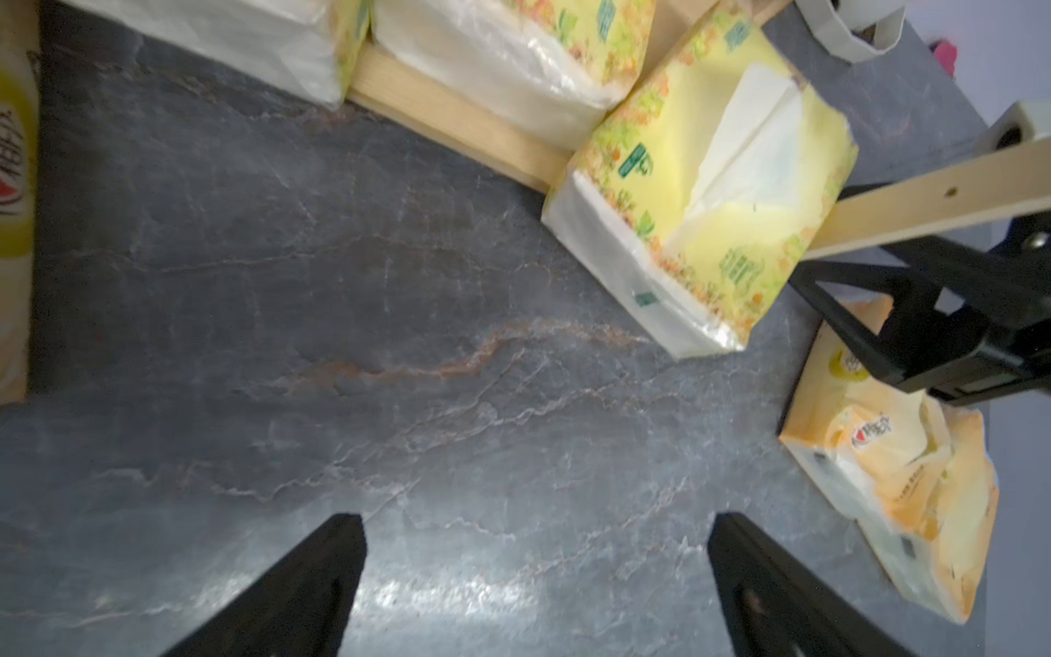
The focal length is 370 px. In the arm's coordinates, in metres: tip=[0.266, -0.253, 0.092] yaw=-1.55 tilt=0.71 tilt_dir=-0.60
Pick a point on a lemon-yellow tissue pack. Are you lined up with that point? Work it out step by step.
Lemon-yellow tissue pack: at (687, 206)
Spot straight below the gripper: (451, 459)
Error right in the image ≈ 0.075 m
Error up in the image ≈ 0.097 m
Image right, in the arm's axes = (cos(yaw), sin(yaw)) = (cos(-1.55), sin(-1.55)) = (0.021, -1.000)
Image up, in the arm's axes = (-sin(yaw), cos(yaw)) = (1.000, 0.021)
Move = error right × image right + error up × image up = 0.075 × (0.021, -1.000) + 0.097 × (1.000, 0.021) = (0.099, -0.073) m
Goal = tip + move = (0.266, -0.253) + (0.099, -0.073) = (0.365, -0.326) m
Length of the move = √(0.099² + (-0.073)²) = 0.123 m
Lined up (within 0.02 m)? 0.123 ≥ 0.02, so no
